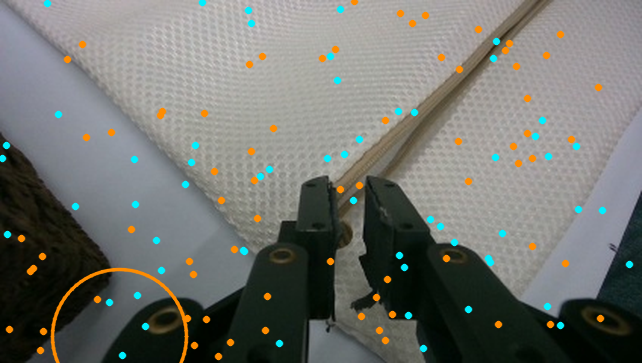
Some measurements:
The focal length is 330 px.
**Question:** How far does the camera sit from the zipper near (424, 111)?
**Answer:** ~15.2 cm.

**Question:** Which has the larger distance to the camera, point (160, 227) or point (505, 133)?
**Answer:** Point (505, 133).

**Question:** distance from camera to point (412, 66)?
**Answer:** ~16.5 cm.

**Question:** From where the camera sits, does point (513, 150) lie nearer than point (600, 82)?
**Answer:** Yes.

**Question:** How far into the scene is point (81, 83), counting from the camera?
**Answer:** ~15.0 cm.

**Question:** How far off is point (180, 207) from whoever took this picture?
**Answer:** ~12.9 cm.

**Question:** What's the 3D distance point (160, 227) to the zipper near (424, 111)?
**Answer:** ~12.3 cm.

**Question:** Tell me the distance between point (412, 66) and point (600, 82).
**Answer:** ~10.2 cm.

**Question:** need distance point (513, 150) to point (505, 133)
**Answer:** ~1.0 cm.

